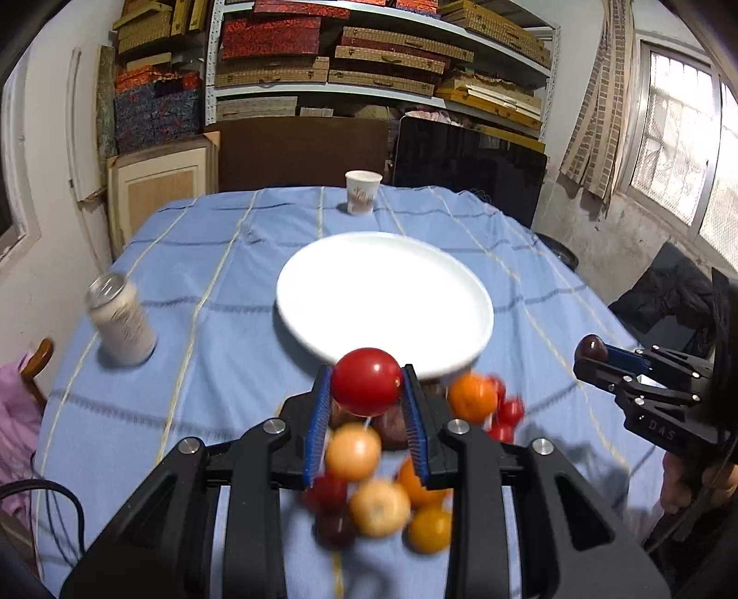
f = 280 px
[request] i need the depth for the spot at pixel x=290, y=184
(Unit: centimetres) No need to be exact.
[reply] 126
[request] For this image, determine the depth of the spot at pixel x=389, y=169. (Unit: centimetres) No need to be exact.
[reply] 134
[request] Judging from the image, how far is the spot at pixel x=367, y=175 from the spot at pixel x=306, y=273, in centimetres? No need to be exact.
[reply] 30
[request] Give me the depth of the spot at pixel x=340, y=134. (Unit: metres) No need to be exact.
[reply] 1.18
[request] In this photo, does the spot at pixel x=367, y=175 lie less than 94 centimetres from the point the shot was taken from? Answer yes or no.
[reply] yes
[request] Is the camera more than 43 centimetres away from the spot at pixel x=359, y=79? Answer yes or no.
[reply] yes
